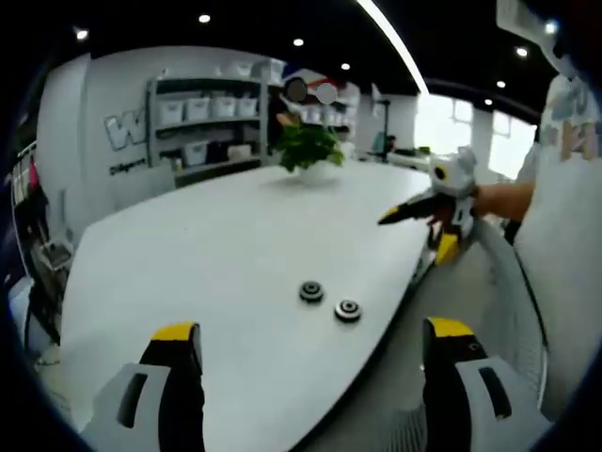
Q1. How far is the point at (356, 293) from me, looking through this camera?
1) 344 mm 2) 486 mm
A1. 1) 344 mm

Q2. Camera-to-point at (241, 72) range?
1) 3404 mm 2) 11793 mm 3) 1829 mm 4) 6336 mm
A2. 3) 1829 mm

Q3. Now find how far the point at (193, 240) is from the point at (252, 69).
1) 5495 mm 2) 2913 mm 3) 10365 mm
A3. 2) 2913 mm

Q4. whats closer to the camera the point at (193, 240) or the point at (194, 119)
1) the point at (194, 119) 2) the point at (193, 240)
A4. 2) the point at (193, 240)

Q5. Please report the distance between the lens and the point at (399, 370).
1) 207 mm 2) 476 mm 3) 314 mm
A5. 1) 207 mm

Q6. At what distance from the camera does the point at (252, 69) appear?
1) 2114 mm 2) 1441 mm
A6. 1) 2114 mm

